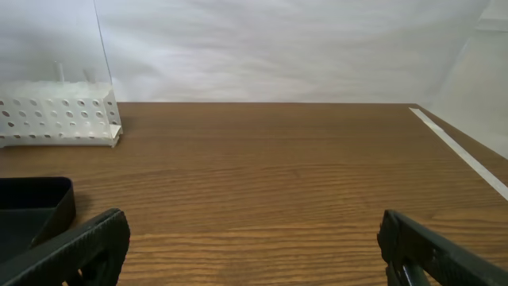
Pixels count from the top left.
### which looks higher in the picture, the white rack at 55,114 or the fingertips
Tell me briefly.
The white rack at 55,114 is higher in the picture.

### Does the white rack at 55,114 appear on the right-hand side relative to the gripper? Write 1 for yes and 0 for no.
0

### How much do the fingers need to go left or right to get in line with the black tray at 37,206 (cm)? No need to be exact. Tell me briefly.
27 cm to the left, roughly.

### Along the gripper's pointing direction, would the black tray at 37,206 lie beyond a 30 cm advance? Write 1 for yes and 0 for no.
0

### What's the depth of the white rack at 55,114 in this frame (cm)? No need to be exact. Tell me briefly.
About 40 cm.

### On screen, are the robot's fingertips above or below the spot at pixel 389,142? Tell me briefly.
The robot's fingertips appear below the spot at pixel 389,142 in the photo.

